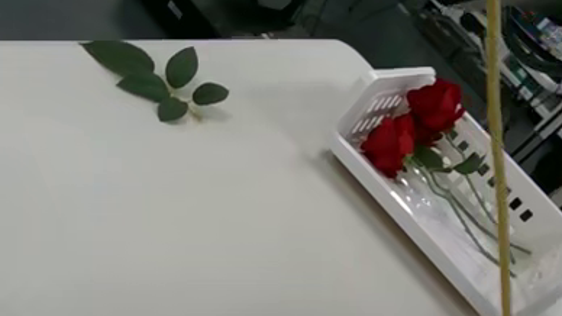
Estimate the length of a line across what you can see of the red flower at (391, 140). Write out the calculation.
True span ~ 5.8 cm
Edges: (375, 128), (408, 154)
Span in the image = sqrt((408 - 375)**2 + (154 - 128)**2) = 42 px
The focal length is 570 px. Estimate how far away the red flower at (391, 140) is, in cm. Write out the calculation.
Distance = focal length * true span / span in the image = 570 * 5.8 / 42 = 78.7 cm
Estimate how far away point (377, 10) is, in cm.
443.4
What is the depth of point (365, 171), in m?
0.725
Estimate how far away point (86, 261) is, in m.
0.416
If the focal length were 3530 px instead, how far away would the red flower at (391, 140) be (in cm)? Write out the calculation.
Distance = focal length * true span / span in the image = 3530 * 5.8 / 42 = 487.5 cm
